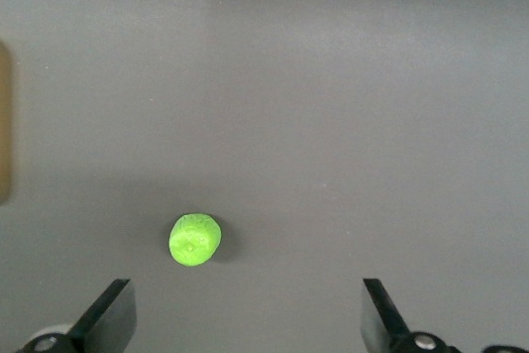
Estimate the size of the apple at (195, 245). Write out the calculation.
Actual size ≈ 8.0 cm
Edges: (195, 213), (195, 266)
Size in the image = 266 - 213 = 53 px
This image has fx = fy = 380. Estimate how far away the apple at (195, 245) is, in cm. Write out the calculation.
Depth = focal length · actual size / size in the image = 380 · 8.0 / 53 = 57.4 cm
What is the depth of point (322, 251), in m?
0.62
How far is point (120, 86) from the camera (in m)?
0.58
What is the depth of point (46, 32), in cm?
56.4
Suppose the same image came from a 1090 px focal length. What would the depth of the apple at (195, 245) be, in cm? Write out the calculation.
Depth = focal length · actual size / size in the image = 1090 · 8.0 / 53 = 164.5 cm
